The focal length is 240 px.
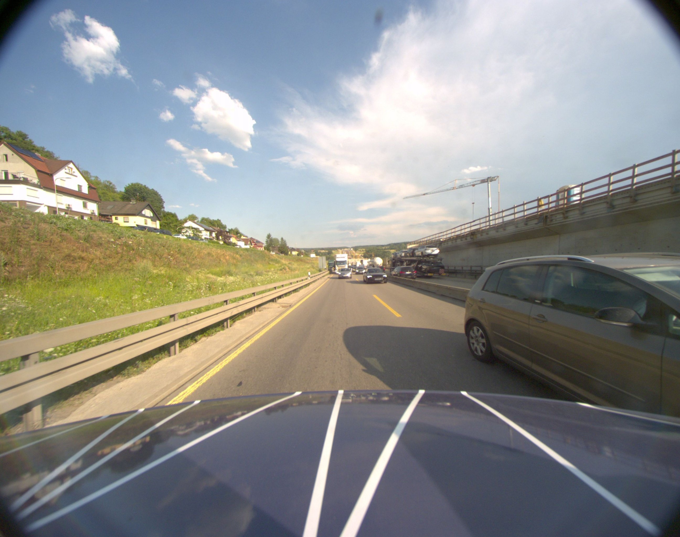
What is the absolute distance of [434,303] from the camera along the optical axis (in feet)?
33.3

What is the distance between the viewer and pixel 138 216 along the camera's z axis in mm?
56927

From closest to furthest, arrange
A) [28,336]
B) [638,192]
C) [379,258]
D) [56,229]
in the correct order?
[28,336], [638,192], [56,229], [379,258]

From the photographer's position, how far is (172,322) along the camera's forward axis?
424 cm

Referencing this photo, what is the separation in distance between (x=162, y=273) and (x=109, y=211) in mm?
59130

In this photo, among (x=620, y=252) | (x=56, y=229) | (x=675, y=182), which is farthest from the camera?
(x=56, y=229)

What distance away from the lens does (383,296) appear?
1327cm

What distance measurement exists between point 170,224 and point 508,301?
288ft

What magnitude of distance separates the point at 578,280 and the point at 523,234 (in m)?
22.6

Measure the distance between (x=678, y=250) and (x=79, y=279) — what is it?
3025 centimetres

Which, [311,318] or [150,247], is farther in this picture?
[150,247]

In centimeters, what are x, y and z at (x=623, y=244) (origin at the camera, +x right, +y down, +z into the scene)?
(1662, -158, 1405)

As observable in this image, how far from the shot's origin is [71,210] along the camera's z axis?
40504 millimetres

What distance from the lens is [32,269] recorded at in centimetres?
1130

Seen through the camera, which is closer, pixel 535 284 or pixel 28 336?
pixel 535 284

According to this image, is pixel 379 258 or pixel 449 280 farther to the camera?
pixel 379 258

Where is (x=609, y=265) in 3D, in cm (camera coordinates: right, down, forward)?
(1664, -35, 1480)

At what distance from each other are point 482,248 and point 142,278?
1262 inches

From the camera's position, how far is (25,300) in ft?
28.1

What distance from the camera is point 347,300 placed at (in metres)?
12.2

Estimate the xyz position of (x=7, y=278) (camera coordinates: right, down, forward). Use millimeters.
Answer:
(-14419, 297, 10310)

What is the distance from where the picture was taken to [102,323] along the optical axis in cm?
659

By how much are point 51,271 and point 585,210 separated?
2991 cm
